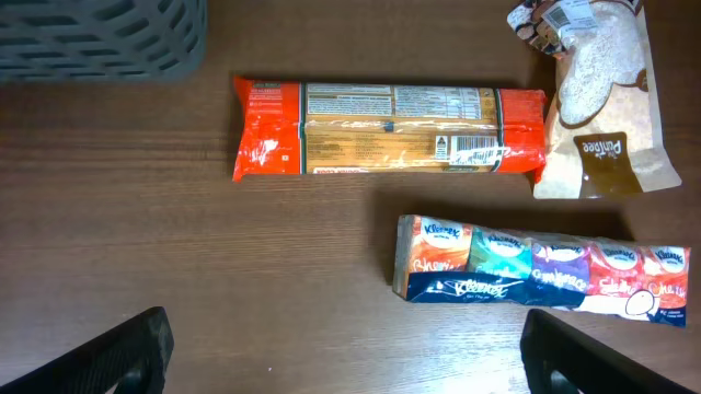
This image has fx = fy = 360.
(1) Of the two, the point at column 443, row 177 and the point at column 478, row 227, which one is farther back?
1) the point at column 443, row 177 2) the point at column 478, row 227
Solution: 1
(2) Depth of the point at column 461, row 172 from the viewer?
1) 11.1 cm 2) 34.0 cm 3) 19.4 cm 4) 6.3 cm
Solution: 2
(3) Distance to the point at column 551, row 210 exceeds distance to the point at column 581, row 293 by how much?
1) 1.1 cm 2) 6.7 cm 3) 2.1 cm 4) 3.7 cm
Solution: 2
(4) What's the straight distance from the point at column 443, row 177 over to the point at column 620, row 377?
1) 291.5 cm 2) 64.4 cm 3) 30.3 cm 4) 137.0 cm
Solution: 3
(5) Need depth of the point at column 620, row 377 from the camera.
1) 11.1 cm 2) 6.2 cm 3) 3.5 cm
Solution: 2
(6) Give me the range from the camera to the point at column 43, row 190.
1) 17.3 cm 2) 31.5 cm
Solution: 2
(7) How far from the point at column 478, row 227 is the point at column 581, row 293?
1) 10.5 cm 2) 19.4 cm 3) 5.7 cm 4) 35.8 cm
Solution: 1
